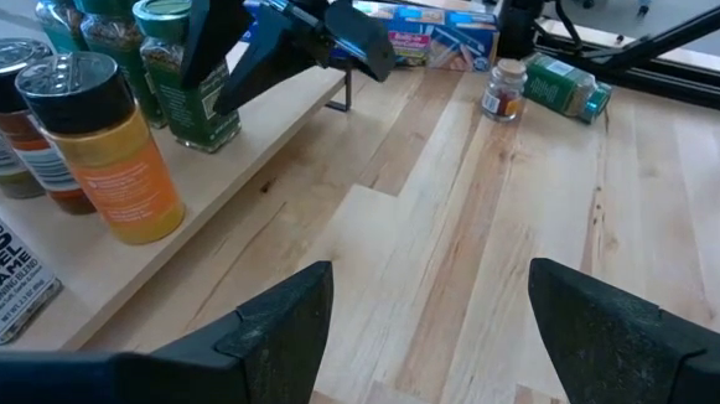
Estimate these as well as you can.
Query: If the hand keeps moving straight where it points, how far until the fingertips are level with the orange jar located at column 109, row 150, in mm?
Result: 110 millimetres or so.
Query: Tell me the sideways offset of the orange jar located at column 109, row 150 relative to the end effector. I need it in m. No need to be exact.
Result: Just about 0.16 metres to the left.
